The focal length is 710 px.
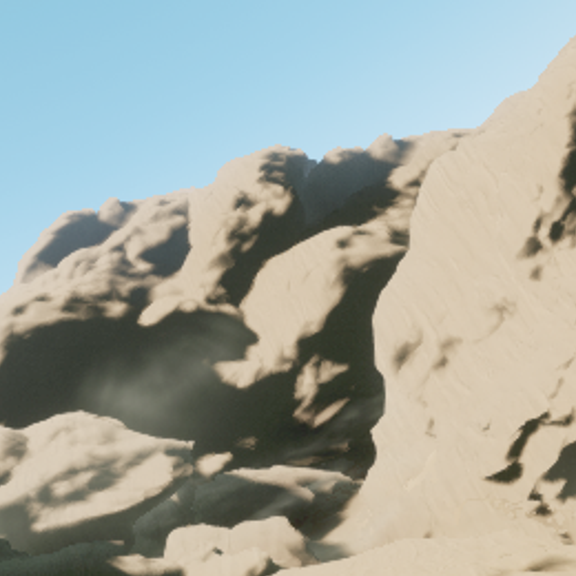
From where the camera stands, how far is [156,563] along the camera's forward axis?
50.3 metres

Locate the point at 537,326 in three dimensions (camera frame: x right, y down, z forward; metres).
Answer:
(22.58, 3.96, 68.19)

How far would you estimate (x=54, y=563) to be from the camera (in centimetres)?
4846

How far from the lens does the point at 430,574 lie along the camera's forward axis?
26.4m

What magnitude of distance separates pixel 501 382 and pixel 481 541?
32.1 metres

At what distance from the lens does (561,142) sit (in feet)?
214

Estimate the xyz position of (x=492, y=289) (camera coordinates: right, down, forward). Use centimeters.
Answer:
(1985, 50, 7299)

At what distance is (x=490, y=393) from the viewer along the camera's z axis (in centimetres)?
6994

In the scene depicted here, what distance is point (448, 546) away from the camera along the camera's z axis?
3758 centimetres

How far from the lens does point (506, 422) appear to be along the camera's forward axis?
206 feet

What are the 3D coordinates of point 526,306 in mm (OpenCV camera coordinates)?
(22174, 2175, 70161)

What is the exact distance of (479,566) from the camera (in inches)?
1015

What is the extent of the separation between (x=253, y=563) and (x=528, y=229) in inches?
1590

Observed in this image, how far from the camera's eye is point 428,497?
6730 centimetres
